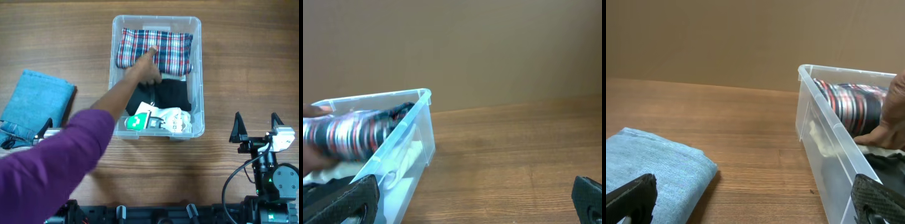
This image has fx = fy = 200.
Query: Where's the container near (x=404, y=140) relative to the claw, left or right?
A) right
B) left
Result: B
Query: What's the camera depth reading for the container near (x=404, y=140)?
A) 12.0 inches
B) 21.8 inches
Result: A
